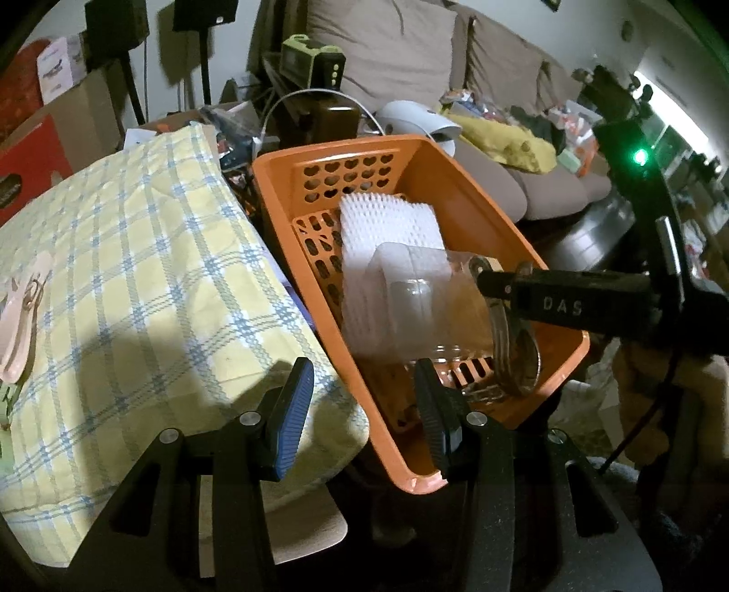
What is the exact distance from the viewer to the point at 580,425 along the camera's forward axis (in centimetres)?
38.1

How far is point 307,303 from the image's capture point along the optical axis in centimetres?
19.1

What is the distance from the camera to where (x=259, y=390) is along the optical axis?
0.120m

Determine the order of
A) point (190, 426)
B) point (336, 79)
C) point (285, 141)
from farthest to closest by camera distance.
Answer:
1. point (285, 141)
2. point (336, 79)
3. point (190, 426)

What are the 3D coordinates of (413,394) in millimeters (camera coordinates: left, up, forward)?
(-47, -93, 246)

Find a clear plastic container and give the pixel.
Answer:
(410,310)

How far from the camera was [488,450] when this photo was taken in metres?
0.062

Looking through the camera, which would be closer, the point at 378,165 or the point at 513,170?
the point at 378,165

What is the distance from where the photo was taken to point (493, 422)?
2.90 inches

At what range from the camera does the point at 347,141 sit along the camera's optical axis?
30.2 centimetres

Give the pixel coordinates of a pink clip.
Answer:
(23, 296)

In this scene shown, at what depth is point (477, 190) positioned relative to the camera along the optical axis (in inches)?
11.55

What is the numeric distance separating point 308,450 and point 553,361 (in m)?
0.231

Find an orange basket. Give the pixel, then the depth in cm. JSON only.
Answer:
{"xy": [497, 219], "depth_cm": 28.2}

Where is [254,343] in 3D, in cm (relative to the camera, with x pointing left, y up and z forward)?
(5.4, -2.5, 13.1)

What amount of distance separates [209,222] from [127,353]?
0.341 feet

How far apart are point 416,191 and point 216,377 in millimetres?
349

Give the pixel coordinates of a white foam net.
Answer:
(387, 232)

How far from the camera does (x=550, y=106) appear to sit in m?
1.020

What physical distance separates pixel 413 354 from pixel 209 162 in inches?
9.77

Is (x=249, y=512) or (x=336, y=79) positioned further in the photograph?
(x=336, y=79)

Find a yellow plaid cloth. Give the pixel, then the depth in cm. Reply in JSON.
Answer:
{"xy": [137, 273], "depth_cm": 14.4}
